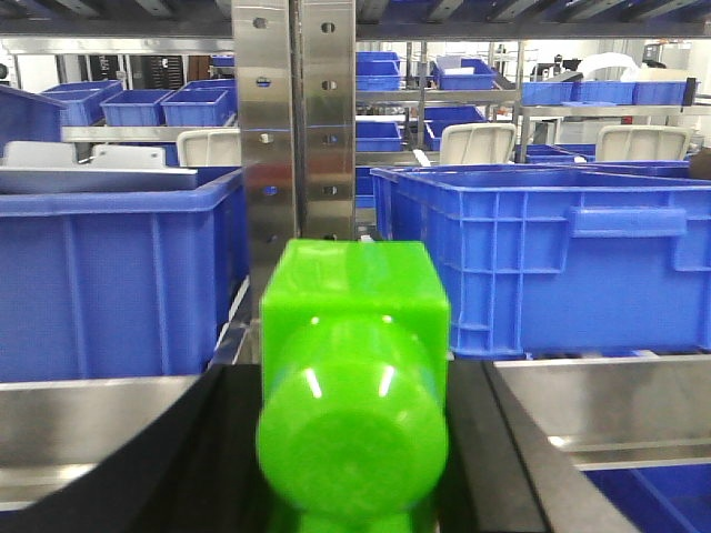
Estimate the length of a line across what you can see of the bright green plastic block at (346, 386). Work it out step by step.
Real size ≈ 2.9 cm
Endpoints: (263, 386), (446, 387)
Size in the image = √((446 - 263)² + (387 - 386)²) = 183 px
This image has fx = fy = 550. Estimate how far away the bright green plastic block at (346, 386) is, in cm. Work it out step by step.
Depth = focal length × real size / size in the image = 550 × 2.9 / 183 = 8.7 cm
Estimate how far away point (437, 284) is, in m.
0.095
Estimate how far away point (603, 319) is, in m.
0.522
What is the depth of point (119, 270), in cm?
44.3
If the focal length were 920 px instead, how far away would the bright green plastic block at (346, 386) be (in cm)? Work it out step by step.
Depth = focal length × real size / size in the image = 920 × 2.9 / 183 = 14.6 cm
